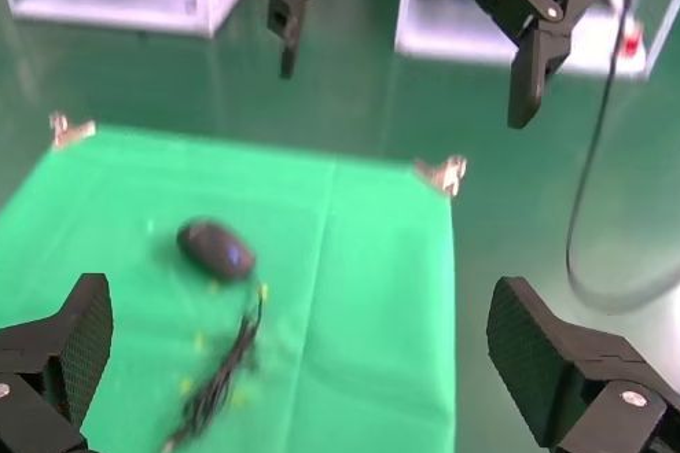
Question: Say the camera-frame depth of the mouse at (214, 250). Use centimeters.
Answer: Maybe 64.5 cm.

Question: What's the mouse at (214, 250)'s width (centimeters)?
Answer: That'd be about 5.2 cm.

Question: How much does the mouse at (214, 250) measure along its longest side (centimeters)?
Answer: around 9.0 cm

